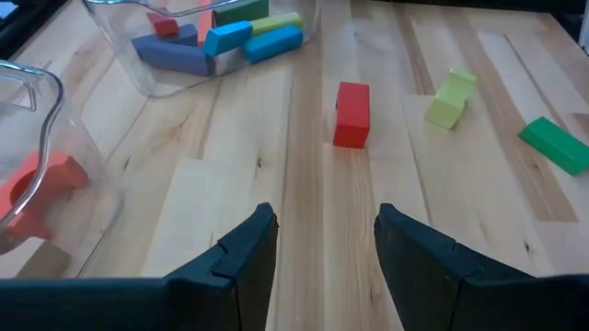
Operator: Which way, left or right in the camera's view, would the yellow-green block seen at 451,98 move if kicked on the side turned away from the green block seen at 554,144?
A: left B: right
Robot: B: right
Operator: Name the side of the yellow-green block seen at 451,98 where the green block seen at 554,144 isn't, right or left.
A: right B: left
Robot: B: left
